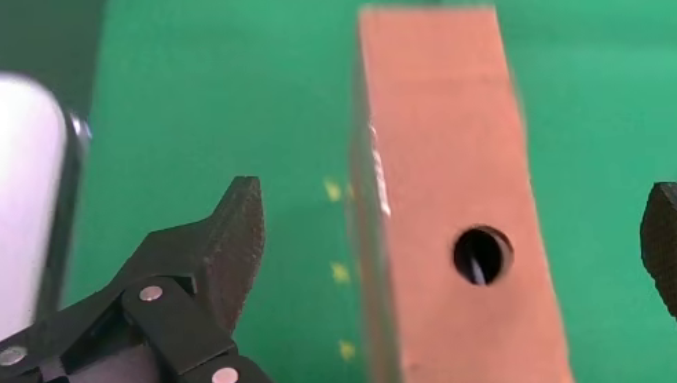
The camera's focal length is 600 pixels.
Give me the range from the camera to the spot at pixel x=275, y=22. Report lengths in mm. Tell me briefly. Close to 518 mm.
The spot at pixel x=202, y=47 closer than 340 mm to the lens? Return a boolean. false
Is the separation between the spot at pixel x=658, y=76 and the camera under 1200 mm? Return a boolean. true
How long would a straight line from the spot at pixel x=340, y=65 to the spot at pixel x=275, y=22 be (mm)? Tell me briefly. Somewhere around 70 mm.
